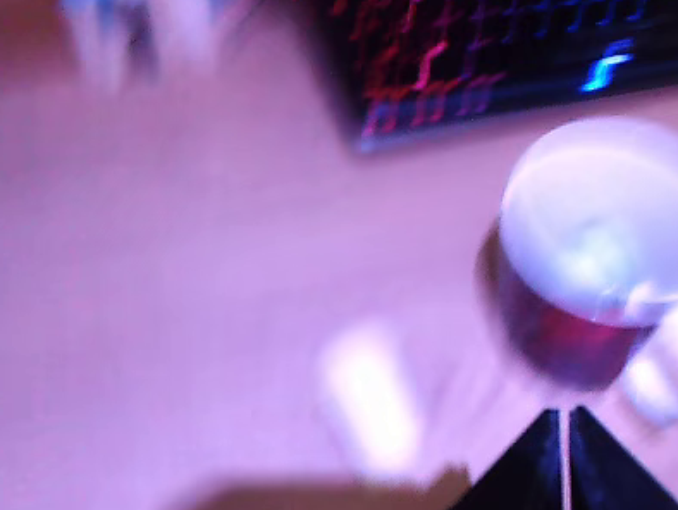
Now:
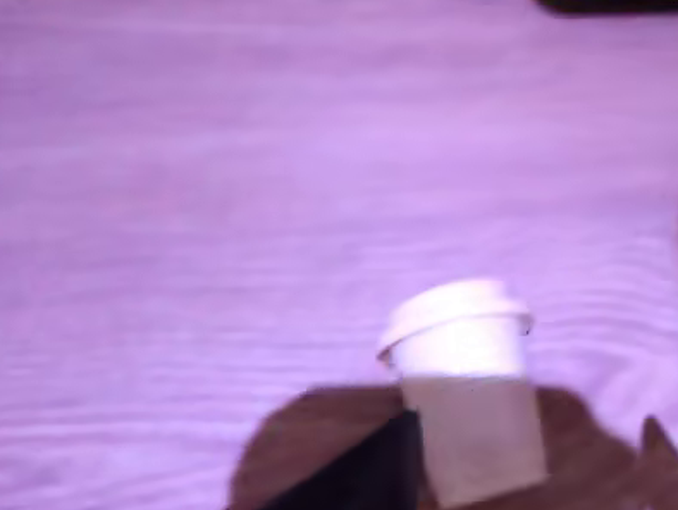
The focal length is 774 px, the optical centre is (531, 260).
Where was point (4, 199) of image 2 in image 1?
out of view
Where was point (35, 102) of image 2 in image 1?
out of view
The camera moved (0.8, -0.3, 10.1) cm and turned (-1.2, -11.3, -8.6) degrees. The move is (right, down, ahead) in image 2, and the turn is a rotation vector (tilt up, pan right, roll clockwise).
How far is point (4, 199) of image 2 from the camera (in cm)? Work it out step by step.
Same point in image 1: out of view, so can't triangulate
Depth ≈ 20.6 cm
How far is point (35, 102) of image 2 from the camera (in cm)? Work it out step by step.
Same point in image 1: out of view, so can't triangulate
Depth ≈ 22.4 cm
